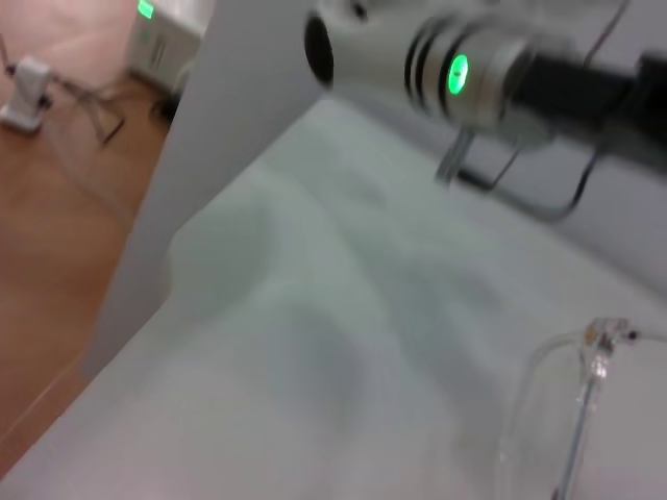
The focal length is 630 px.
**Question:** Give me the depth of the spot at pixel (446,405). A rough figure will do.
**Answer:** 40 centimetres

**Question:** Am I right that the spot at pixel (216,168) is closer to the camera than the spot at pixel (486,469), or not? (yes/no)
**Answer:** No

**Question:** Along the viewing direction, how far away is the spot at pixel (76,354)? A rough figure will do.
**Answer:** 129 centimetres

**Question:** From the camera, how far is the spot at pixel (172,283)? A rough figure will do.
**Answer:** 36 centimetres

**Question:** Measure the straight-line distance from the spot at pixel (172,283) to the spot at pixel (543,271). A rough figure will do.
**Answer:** 42 centimetres

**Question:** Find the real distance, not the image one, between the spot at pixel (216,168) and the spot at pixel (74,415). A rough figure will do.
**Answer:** 62 centimetres

